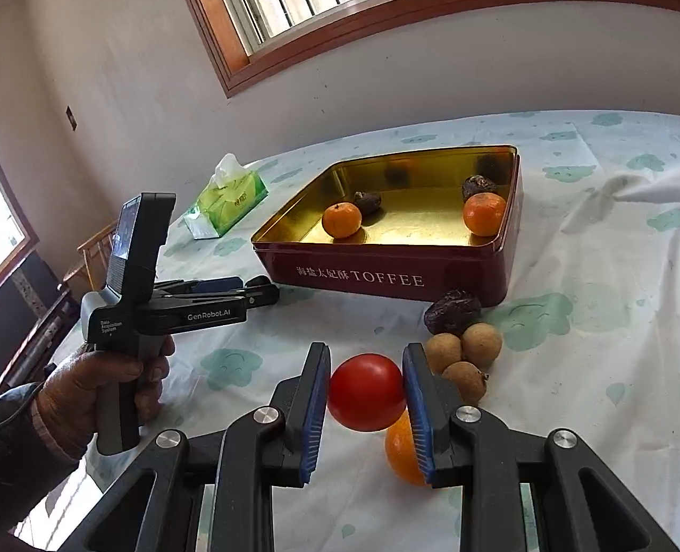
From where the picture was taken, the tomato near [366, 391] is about 4 inches away.
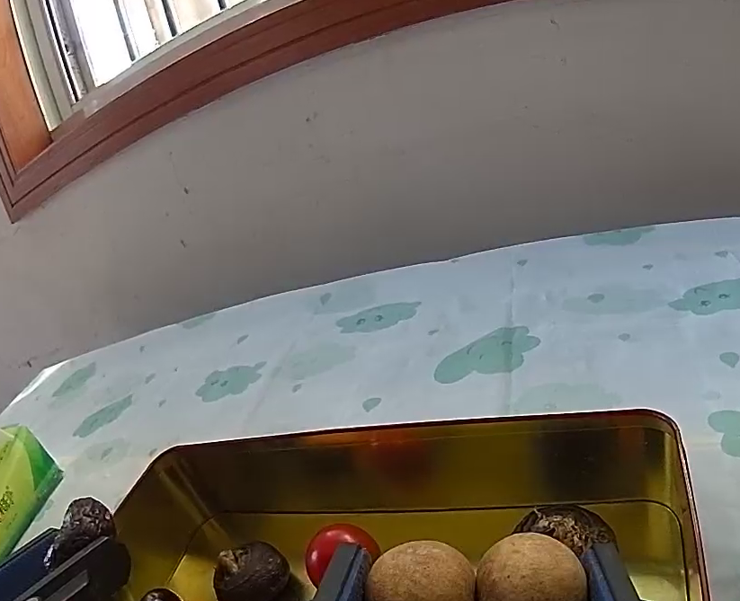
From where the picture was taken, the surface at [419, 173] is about 23 inches away.
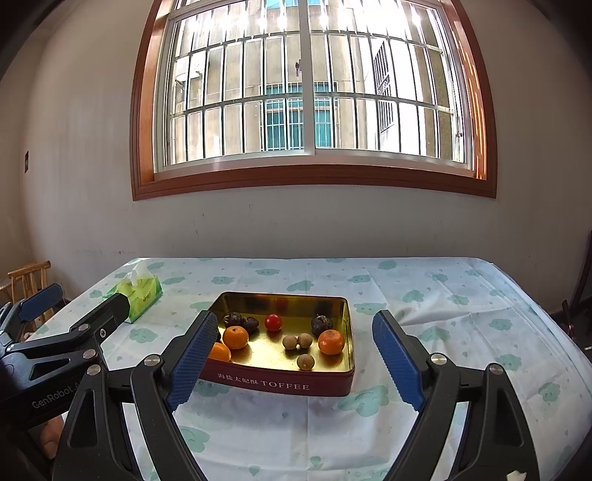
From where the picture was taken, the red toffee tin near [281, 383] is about 10 inches away.
